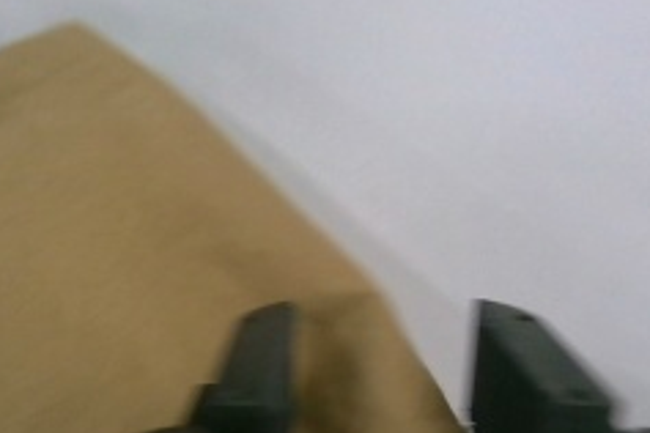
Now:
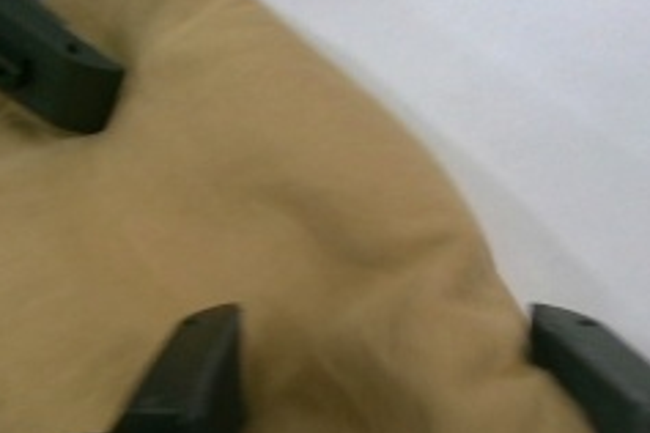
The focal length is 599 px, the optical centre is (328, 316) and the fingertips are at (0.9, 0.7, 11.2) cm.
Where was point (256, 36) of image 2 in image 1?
[178, 120]
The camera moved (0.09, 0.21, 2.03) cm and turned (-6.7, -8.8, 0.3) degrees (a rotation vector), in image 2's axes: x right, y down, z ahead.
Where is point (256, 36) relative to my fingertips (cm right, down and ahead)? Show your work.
In image 1: (178, 120)
Lens distortion: small
With the camera's turn undone = (178, 120) rotated by (6.7, 8.8, -0.3) degrees = (267, 46)
Shift in x = 267 - 256 = 11 px
Pixels from centre = 267 - 328 = -61 px
Depth = (focal length × move right - pixels from centre × move ahead) / shift = (599 × 0.09 - (-61) × 2.03) / 11 = (53.91 - (-123.83)) / 11 = 177.74 / 11 = 16.2 cm
Right of the camera = (x - centre x) × depth / focal length = (256 - 328) × 16.2 / 599 = -1.9 cm
Down from the camera = (y - centre y) × depth / focal length = (36 - 316) × 16.2 / 599 = -7.6 cm
From the fingertips = (right, down, depth) - fingertips = (-1.9, -7.6, 16.2) - (0.9, 0.7, 11.2) = (-2.8, -8.3, 5.0) cm
Between the fingers? no
